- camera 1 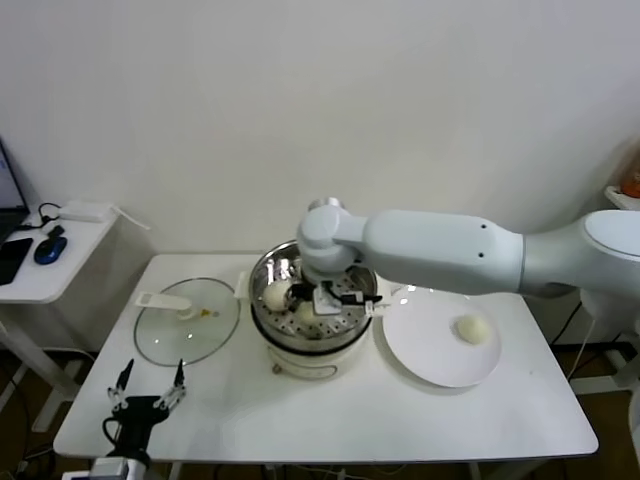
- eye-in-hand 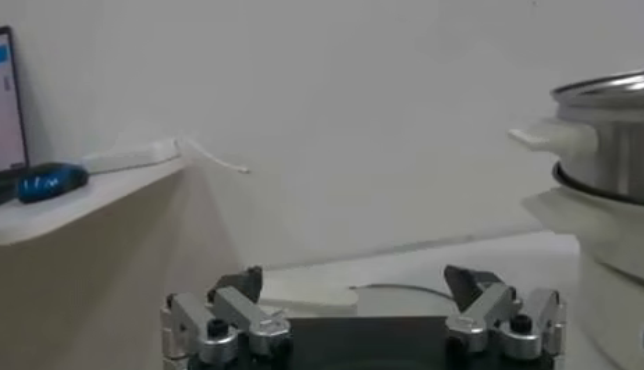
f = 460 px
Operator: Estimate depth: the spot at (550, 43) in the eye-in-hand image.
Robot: ~61.6 cm
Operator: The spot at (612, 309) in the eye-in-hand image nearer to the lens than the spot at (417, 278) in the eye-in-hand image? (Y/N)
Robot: Y
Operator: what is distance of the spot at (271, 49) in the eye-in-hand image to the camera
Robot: ~66.3 cm
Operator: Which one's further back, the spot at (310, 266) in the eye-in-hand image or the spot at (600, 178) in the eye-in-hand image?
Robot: the spot at (310, 266) in the eye-in-hand image
